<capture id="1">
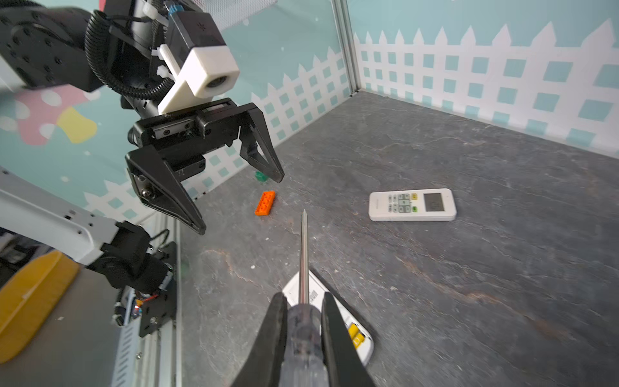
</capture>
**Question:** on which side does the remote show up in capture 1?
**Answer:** Right.

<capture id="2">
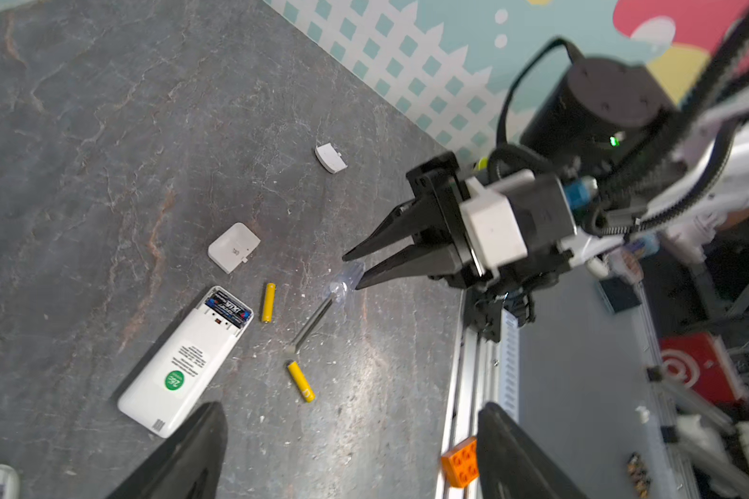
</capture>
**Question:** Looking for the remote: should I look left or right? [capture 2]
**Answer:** Left.

